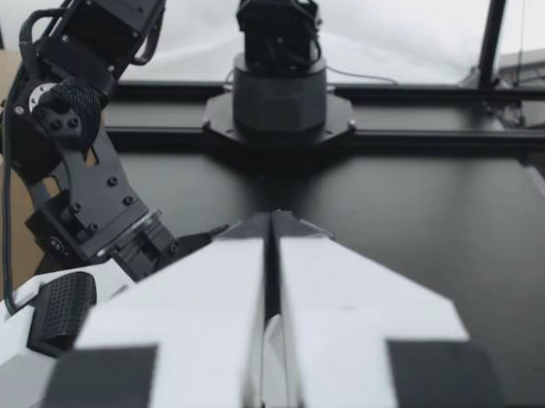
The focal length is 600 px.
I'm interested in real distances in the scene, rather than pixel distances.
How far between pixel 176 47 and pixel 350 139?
17.45 inches

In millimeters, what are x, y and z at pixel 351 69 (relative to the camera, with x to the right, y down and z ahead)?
(131, -222, 985)

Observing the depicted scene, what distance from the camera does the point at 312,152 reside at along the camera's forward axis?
0.75 metres

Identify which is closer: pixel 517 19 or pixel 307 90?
pixel 307 90

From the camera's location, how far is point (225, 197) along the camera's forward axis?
67.2 cm

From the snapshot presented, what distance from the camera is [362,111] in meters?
0.87

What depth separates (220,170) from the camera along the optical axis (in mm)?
724

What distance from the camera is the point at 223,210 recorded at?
0.65 metres

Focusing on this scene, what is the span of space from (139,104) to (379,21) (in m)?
0.43

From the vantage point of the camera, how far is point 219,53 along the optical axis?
41.92 inches

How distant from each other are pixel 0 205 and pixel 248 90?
0.35 meters

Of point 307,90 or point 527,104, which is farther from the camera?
point 527,104

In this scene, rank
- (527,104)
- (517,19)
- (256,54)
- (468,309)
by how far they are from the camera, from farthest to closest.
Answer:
(517,19), (527,104), (256,54), (468,309)

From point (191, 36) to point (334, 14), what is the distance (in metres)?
0.26

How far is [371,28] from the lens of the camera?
1021 mm

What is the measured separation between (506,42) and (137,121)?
2.228 ft

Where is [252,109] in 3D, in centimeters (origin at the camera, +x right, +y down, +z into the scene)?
(-2.5, -11.9, 74.9)

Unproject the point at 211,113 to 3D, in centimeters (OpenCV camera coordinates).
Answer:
(-8.1, -12.2, 80.1)

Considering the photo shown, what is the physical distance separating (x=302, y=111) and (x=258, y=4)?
151 mm

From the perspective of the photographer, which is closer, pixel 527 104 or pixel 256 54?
pixel 256 54

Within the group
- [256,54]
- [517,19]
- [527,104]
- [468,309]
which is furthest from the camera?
[517,19]

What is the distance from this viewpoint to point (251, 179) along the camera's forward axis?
27.69 inches

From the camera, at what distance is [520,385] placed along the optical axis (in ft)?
1.47
